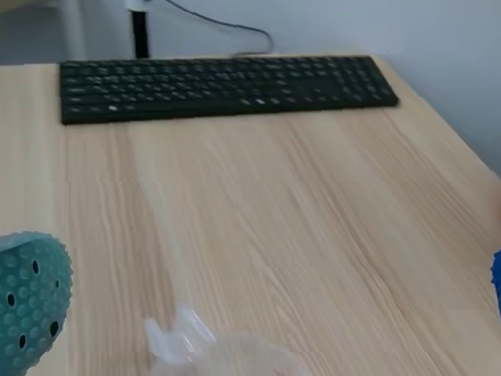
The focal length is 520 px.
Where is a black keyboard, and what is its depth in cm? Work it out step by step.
Position in the image: (227, 85)
Edges: (60, 93), (387, 83)
Apparent span = √((387 - 60)² + (93 - 83)²) = 327 px
Actual span ≈ 40.8 cm
Distance from the camera = focal length × actual span / apparent span = 520 × 40.8 / 327 = 64.9 cm
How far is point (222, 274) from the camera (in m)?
0.447
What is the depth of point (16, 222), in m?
0.451
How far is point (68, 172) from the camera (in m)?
0.509
